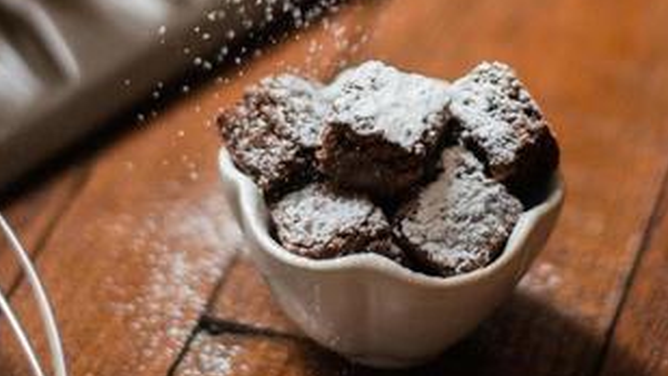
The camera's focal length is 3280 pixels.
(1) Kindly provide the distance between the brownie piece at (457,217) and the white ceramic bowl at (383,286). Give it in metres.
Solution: 0.018 m
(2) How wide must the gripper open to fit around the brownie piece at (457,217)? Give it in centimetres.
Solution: 2.0 cm
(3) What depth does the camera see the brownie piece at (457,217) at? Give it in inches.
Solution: 22.4 in
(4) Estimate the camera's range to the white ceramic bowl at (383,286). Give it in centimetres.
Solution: 56.4 cm
